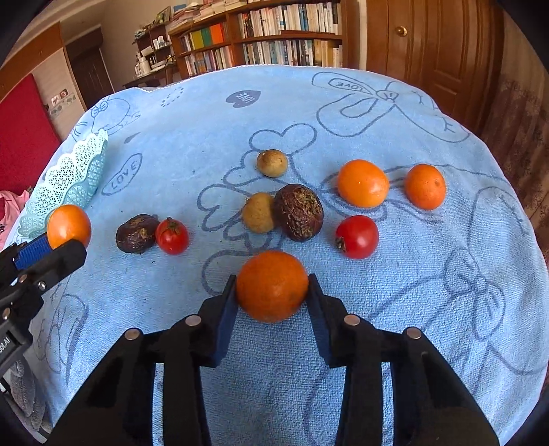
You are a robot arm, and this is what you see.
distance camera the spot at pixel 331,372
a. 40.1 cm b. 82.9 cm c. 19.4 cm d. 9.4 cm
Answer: d
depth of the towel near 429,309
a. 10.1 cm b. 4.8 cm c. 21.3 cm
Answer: a
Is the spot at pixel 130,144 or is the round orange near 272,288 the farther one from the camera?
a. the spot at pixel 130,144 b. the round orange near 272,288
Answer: a
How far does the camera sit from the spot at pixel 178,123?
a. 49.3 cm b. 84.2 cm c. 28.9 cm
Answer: c
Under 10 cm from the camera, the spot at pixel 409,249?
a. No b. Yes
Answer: a
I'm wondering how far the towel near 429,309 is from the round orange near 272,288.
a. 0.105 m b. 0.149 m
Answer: a
